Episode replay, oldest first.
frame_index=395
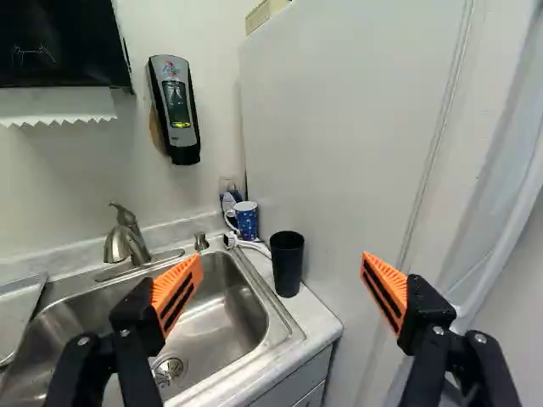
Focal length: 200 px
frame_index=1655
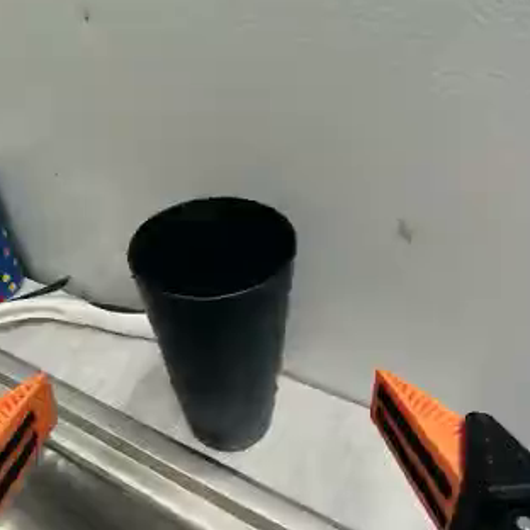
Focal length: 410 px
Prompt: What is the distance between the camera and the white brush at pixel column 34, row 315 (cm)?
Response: roughly 39.7 cm

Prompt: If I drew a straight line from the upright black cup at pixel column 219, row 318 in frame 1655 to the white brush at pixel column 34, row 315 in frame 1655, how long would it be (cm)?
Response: roughly 27.2 cm

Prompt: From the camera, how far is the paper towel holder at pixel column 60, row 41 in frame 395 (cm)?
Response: roughly 33.9 cm

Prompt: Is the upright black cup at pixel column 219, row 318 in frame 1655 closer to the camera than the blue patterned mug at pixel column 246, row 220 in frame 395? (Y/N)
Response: Y

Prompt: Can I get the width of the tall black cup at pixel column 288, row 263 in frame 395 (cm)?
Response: roughly 7.4 cm

